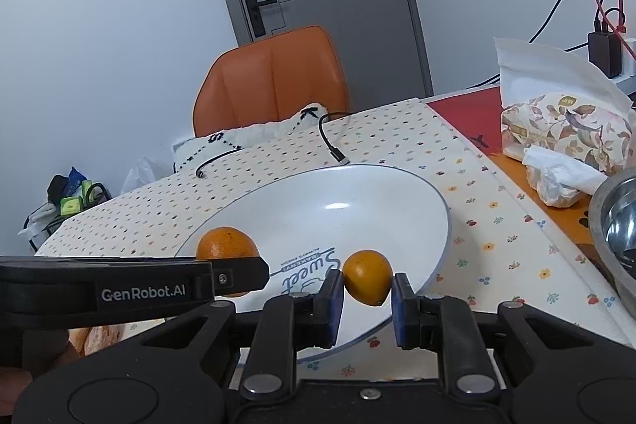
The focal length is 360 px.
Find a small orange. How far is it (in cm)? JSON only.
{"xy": [366, 270], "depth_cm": 13.6}
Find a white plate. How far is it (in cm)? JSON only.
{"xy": [307, 221], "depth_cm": 31.2}
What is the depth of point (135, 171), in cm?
146.0
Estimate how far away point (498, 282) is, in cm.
21.6
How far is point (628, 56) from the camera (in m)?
0.416
